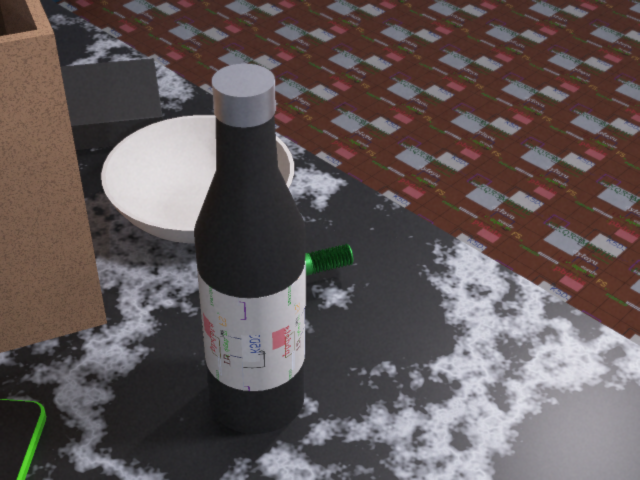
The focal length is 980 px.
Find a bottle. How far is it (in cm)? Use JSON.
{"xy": [251, 263], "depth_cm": 50.5}
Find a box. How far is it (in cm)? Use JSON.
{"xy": [110, 100], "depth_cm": 82.6}
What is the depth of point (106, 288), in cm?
69.1
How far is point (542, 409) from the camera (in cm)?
61.4
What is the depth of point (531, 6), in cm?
286.0
